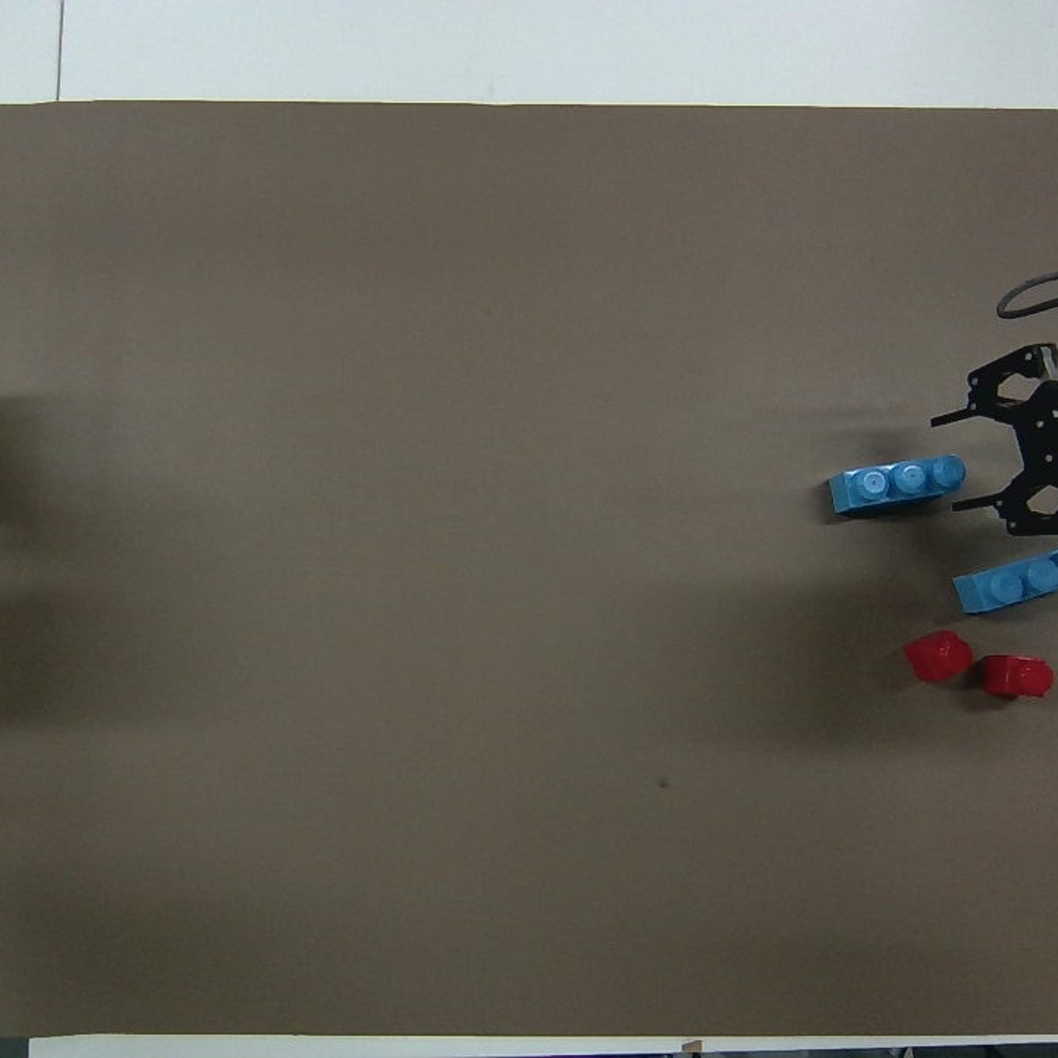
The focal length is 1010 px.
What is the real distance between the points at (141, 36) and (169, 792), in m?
0.672
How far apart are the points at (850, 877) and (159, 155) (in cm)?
85.4
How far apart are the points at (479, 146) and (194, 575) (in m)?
0.452
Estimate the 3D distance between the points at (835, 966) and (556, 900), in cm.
23.2
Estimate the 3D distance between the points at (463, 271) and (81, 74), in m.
0.389
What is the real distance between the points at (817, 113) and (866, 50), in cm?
7.9
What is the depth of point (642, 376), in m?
0.876
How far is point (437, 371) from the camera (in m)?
0.876
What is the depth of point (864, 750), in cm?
84.0
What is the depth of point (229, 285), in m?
0.885
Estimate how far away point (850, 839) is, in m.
0.831
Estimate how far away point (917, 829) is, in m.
0.830
